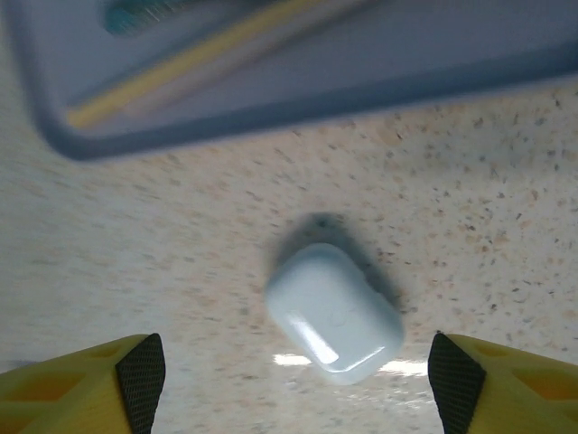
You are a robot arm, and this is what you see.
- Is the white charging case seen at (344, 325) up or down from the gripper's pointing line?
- Go down.
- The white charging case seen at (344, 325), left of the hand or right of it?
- Right, no doubt.
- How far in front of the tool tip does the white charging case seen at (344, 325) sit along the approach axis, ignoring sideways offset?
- About 4 centimetres along the axis.
